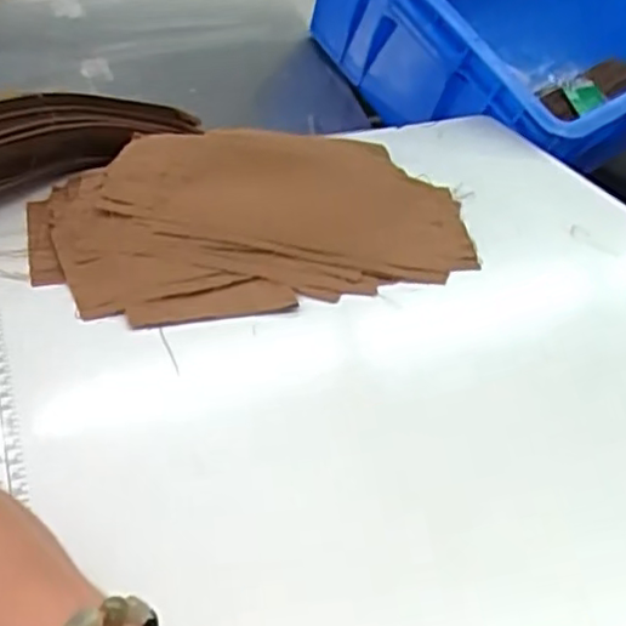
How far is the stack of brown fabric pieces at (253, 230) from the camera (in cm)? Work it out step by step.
Edges: (27, 253), (457, 202)
True size ≈ 31.8 cm
Size in the image = sqrt((457 - 27)^2 + (253 - 202)^2) = 433 px
Focal length ≈ 780 px
Depth = focal length * true size / size in the image = 780 * 31.8 / 433 = 57.3 cm
